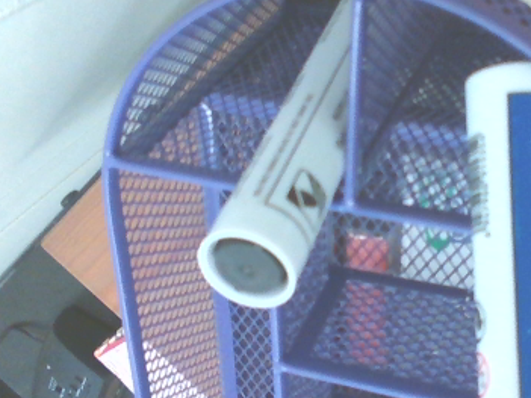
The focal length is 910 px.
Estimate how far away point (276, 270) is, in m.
0.16
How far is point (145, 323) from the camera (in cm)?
22.4
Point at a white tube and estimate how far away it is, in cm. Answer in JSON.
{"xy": [288, 162], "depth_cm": 15.7}
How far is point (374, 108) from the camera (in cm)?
18.3
